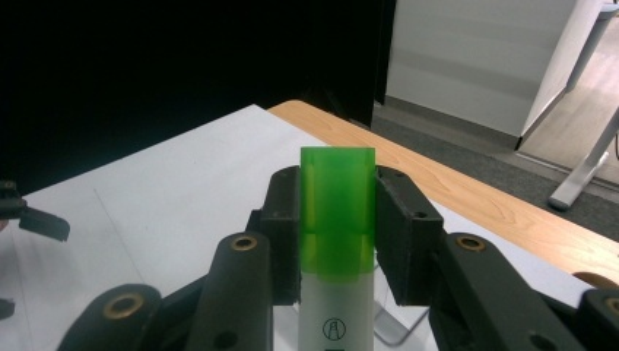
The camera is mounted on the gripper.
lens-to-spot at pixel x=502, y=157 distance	155.2 cm
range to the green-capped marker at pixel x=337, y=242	9.2 cm
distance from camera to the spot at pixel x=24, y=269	32.7 cm
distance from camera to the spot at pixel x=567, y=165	147.0 cm
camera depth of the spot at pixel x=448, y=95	172.2 cm
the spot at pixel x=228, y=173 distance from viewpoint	43.9 cm
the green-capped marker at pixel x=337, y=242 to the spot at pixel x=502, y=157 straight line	174.3 cm
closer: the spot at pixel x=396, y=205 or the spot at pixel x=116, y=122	The spot at pixel x=396, y=205
